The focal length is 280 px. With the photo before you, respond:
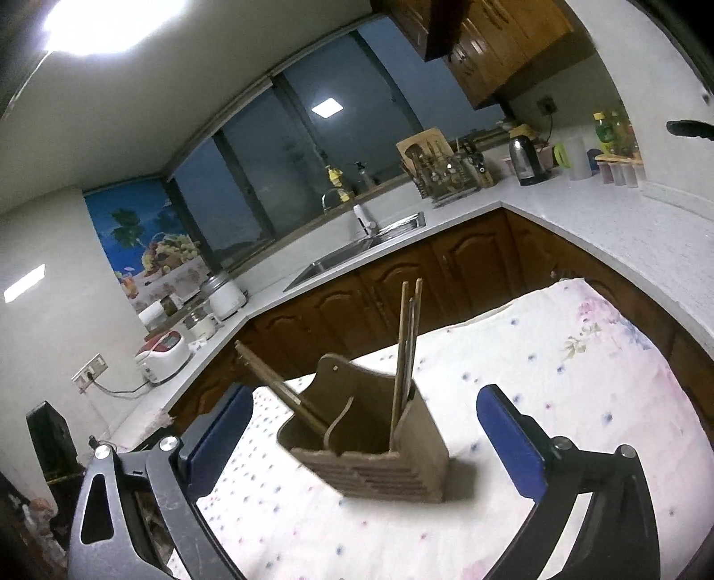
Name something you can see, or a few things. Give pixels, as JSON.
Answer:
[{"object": "white speckled countertop", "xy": [625, 232]}]

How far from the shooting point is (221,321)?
1.625m

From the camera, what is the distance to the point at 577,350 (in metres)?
0.296

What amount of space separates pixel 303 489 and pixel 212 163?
2377 millimetres

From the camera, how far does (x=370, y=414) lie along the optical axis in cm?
27.6

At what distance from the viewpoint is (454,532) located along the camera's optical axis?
0.646 ft

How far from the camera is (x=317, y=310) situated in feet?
4.541

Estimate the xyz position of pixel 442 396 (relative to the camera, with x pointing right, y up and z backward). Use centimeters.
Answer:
(11.9, -13.5, -38.3)

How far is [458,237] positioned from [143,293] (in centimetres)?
199.5

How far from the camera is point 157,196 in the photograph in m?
1.757

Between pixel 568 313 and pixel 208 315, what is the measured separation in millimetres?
1725

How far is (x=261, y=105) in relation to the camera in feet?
5.131

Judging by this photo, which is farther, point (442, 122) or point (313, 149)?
point (313, 149)

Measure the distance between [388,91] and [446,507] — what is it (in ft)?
6.712

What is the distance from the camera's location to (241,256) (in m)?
2.140

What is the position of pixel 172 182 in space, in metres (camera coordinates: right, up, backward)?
(-1.745, 1.137, -1.900)

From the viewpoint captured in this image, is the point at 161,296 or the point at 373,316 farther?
the point at 161,296

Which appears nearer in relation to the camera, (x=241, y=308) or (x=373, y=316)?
(x=373, y=316)
